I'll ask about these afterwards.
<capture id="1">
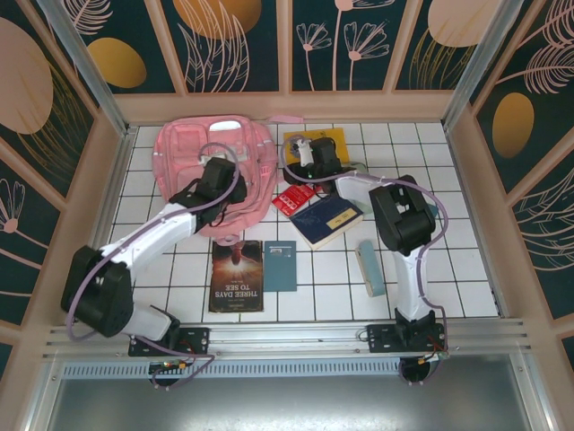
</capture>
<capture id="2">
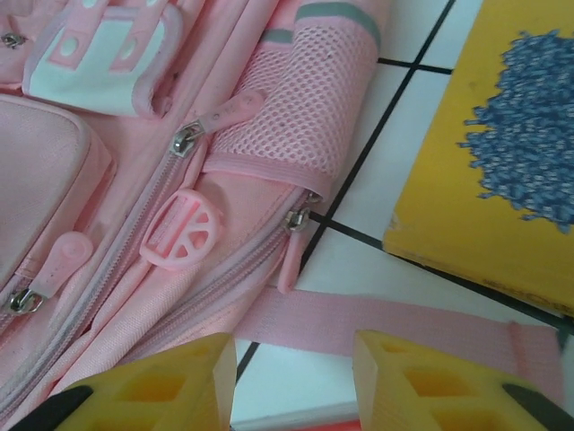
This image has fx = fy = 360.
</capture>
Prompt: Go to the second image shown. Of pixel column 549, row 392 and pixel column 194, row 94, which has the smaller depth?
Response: Checking pixel column 549, row 392 against pixel column 194, row 94, the one with less depth is pixel column 549, row 392.

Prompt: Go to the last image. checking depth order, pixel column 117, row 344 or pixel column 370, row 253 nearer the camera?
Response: The nearer to the camera, of pixel column 117, row 344 and pixel column 370, row 253, is pixel column 117, row 344.

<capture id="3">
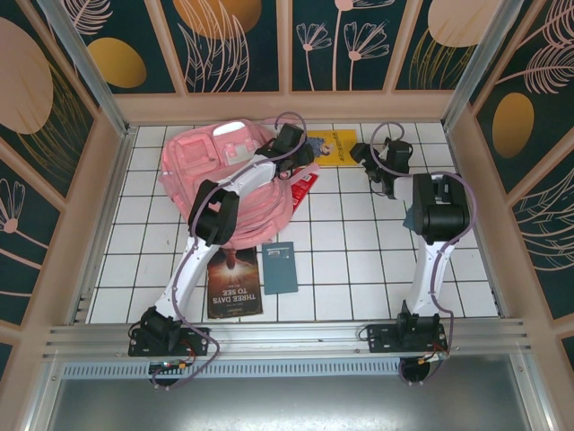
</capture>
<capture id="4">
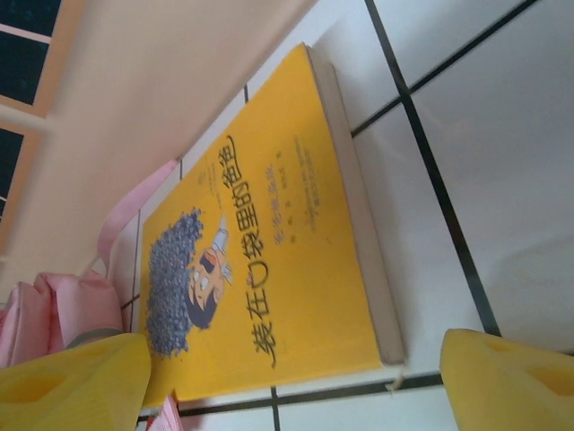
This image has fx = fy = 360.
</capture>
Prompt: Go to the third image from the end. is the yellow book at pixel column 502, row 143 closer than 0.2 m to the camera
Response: yes

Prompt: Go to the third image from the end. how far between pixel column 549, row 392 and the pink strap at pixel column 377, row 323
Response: Pixel column 549, row 392 and the pink strap at pixel column 377, row 323 are 0.059 m apart.

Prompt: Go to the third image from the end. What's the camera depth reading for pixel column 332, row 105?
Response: Measured from the camera, pixel column 332, row 105 is 0.147 m away.

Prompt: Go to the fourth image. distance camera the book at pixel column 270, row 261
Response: The book at pixel column 270, row 261 is at a depth of 0.158 m.

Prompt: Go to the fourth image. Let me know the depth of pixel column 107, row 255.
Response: From where the picture was taken, pixel column 107, row 255 is about 0.432 m away.

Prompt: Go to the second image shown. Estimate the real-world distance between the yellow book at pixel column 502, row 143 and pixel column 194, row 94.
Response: As the crow flies, the yellow book at pixel column 502, row 143 to pixel column 194, row 94 is 0.135 m.

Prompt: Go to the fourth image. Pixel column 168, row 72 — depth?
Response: As far as I can tell, pixel column 168, row 72 is 0.271 m from the camera.

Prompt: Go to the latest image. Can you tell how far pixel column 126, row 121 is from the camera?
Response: Looking through the camera, pixel column 126, row 121 is about 0.310 m away.

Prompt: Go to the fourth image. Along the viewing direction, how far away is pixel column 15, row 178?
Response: The estimated depth of pixel column 15, row 178 from the camera is 0.369 m.

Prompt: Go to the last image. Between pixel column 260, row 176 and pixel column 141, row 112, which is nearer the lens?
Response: Pixel column 141, row 112 and pixel column 260, row 176 differ in depth, and the closer of them is pixel column 260, row 176.

